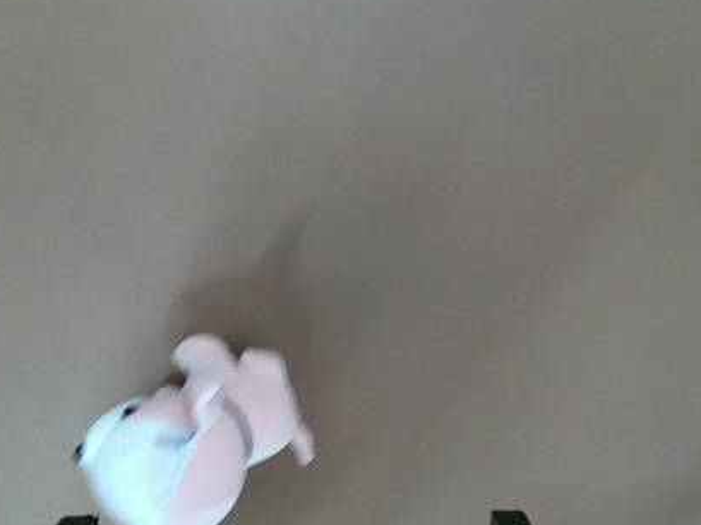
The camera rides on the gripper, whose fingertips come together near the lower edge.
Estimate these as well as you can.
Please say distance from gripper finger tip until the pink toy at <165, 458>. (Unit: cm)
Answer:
28cm
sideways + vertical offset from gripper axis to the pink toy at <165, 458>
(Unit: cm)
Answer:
left: 10cm and down: 8cm
